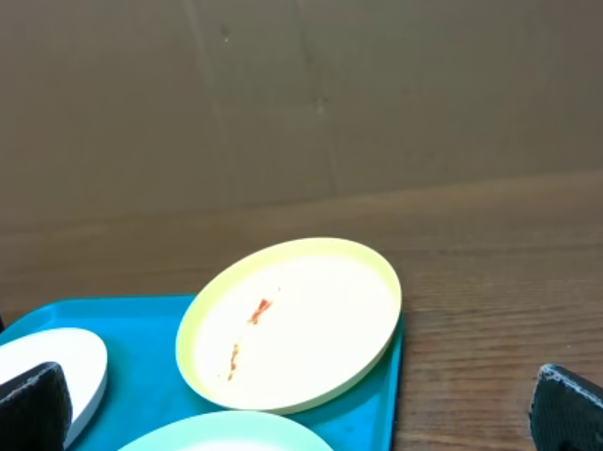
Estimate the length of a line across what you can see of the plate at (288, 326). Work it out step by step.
True size ≈ 17.9 cm
Edges: (184, 380), (395, 275)
Size in the image = √((395 − 184)² + (380 − 275)²) = 236 px
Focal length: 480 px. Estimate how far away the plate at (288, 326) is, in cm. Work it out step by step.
Depth = focal length × true size / size in the image = 480 × 17.9 / 236 = 36.4 cm
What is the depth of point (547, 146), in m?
0.554
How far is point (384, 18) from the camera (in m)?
0.538
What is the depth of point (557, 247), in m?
0.428
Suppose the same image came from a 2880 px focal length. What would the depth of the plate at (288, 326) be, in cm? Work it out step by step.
Depth = focal length × true size / size in the image = 2880 × 17.9 / 236 = 218.4 cm
